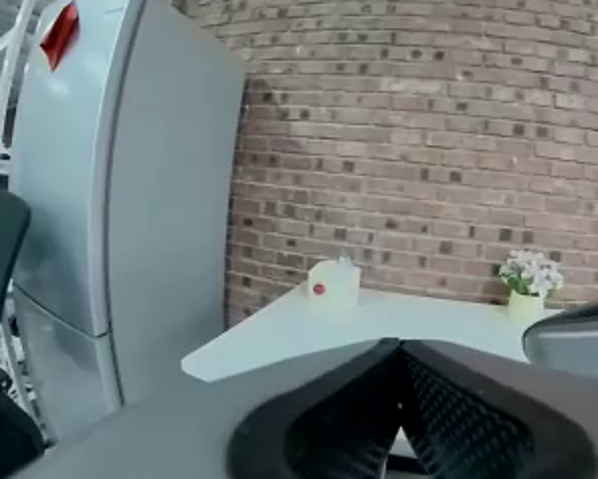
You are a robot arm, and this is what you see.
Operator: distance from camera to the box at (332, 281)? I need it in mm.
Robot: 812 millimetres.
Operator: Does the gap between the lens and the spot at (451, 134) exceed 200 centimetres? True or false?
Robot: False.
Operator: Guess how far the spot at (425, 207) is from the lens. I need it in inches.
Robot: 35.1 inches.
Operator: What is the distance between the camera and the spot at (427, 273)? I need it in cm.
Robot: 92.0 centimetres.
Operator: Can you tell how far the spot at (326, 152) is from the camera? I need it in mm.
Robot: 999 millimetres.
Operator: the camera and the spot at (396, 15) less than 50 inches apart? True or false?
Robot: True.
